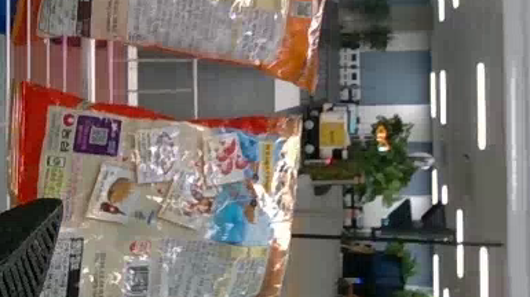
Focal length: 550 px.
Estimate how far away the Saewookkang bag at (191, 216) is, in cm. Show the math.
Actual span ~ 20.4 cm
Opposite edges: (14, 198), (289, 227)
Apparent span = sqrt((289 - 14)**2 + (227 - 198)**2) = 277 px
Depth = focal length * actual span / apparent span = 550 * 20.4 / 277 = 40.5 cm
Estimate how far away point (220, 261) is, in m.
0.406
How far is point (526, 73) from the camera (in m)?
0.401
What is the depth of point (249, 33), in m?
0.407
